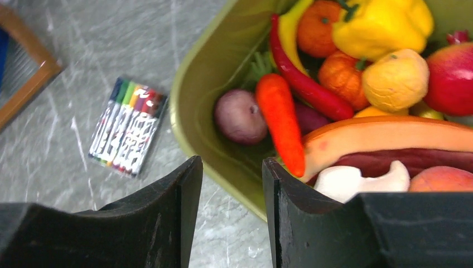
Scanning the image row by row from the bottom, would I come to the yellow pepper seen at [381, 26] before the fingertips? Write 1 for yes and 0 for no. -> 0
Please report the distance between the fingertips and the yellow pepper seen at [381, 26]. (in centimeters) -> 20.6
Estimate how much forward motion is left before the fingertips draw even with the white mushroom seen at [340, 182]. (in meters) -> 0.029
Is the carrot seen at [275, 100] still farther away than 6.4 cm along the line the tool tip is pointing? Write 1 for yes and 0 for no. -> 1
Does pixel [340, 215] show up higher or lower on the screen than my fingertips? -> lower
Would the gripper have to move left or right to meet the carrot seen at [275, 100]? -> right
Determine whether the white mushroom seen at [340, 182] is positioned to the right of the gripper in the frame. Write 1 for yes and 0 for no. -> 1
